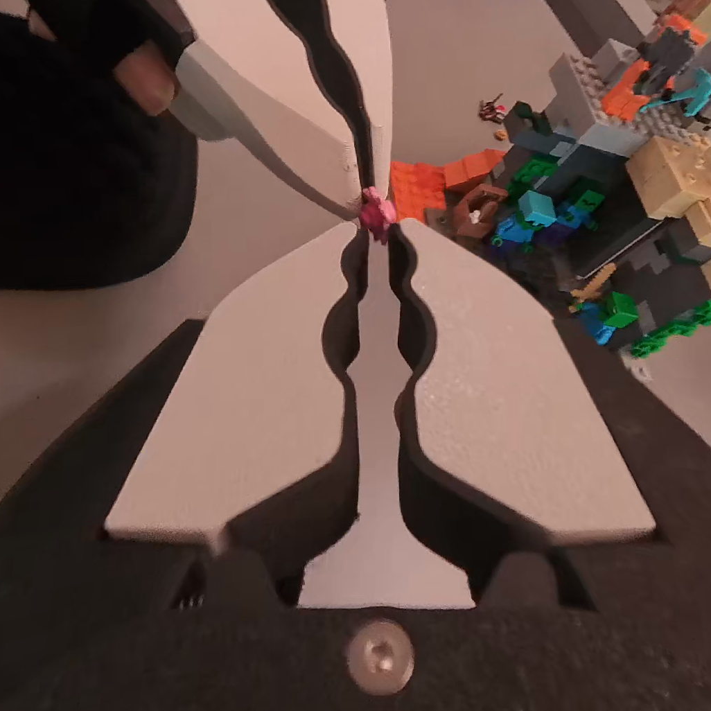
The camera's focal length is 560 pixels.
(1) Need depth of pixel (314, 95) from the camera. No need to be exact.
Solution: 12 centimetres
(2) Where along the depth axis is pixel (29, 213), counting from the camera? No need to be exact.
Solution: 20 centimetres
(3) How far back from the lens is pixel (651, 199)? No need to be exact.
Solution: 23 centimetres
(4) Please tell me the depth of pixel (132, 125) as seen from the camera. No need to be exact.
Solution: 23 centimetres
